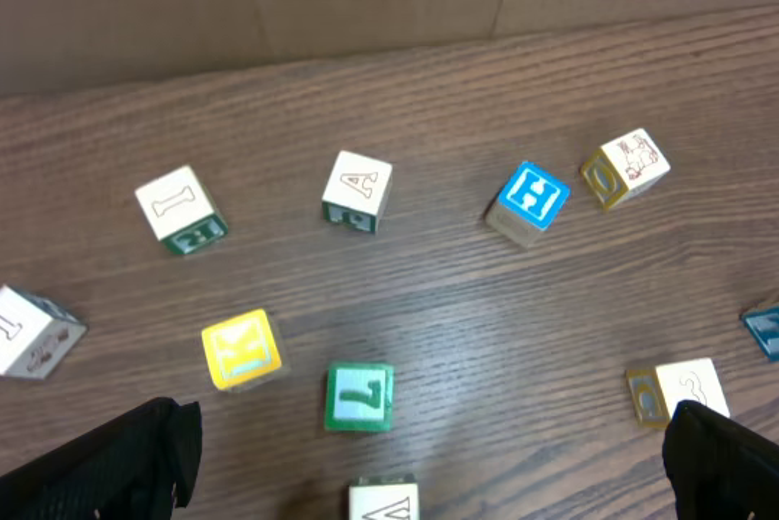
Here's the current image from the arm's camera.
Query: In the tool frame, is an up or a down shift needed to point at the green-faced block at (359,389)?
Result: down
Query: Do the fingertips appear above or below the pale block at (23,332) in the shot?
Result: below
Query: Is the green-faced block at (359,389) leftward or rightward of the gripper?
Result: left
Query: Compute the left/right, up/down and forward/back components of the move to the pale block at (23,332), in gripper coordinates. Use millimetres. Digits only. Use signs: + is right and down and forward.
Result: -174, 48, 101
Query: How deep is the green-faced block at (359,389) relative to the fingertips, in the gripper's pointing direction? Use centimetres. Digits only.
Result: 9.5
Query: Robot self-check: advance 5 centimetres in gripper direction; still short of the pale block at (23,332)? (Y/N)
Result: Y
